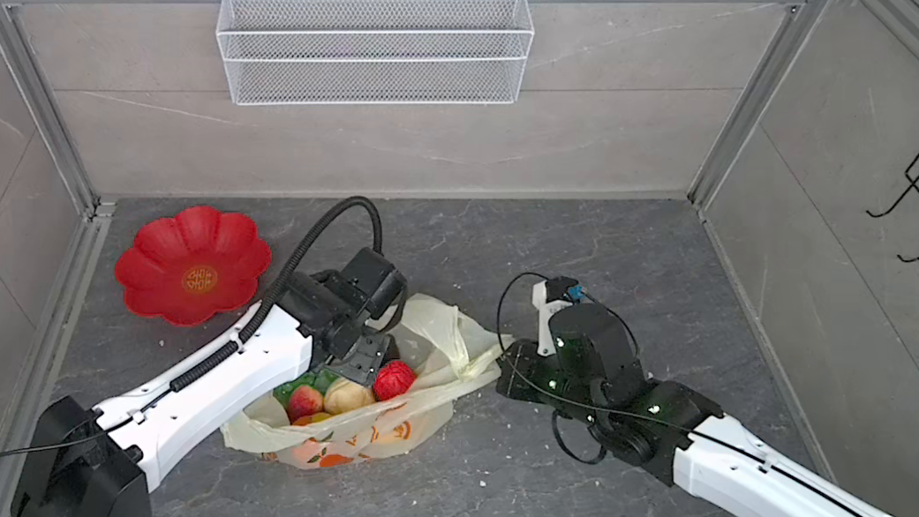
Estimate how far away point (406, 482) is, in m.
0.886
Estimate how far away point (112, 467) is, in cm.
43.3
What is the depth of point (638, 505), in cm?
87.2
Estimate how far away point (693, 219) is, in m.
1.241
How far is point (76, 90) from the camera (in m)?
1.082
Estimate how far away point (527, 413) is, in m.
0.955
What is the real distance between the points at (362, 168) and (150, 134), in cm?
38.7
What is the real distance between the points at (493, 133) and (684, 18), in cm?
35.2
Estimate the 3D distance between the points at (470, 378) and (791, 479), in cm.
34.7
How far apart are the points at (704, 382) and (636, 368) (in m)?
0.457
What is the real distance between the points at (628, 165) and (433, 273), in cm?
43.8
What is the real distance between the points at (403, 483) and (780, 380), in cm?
64.7
